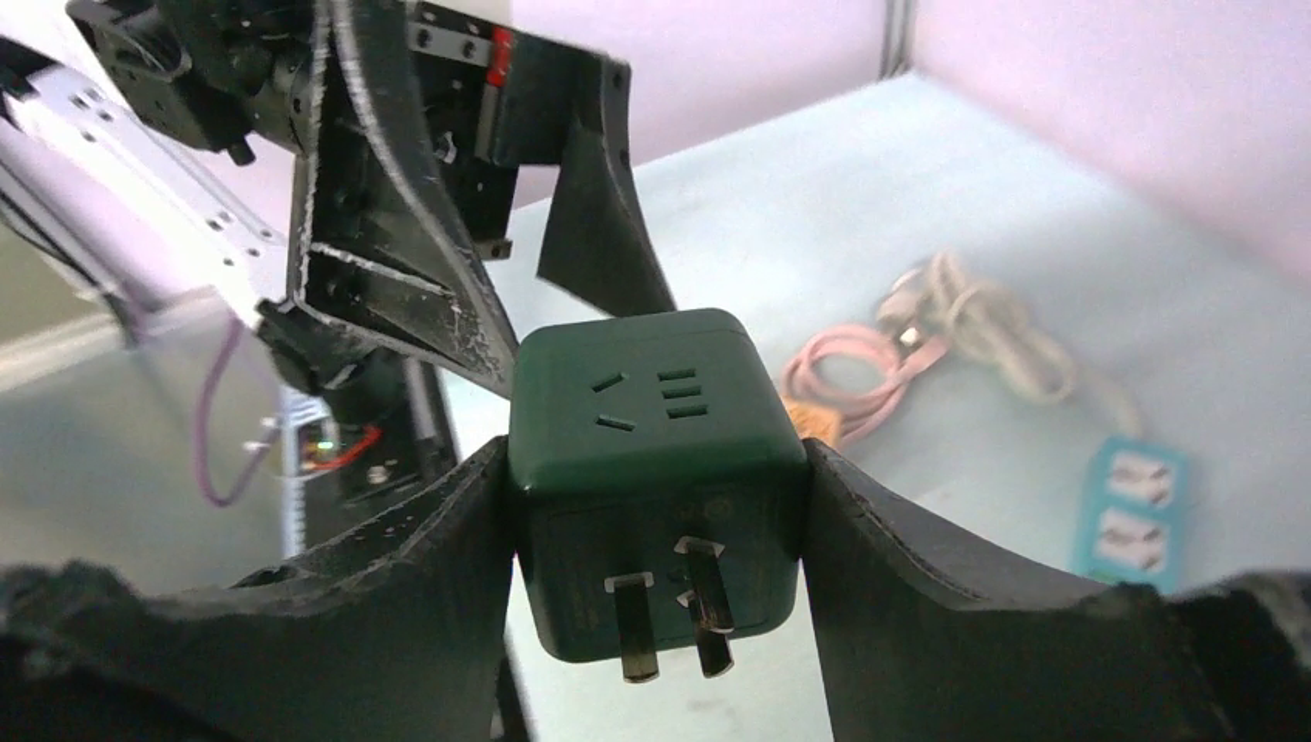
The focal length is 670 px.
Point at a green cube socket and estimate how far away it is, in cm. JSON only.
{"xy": [657, 455], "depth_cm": 12.0}
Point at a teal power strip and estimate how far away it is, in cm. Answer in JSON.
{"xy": [1130, 534], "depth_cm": 41.0}
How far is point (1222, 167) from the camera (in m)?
0.582
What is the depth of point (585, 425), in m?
0.127
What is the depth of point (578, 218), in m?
0.292
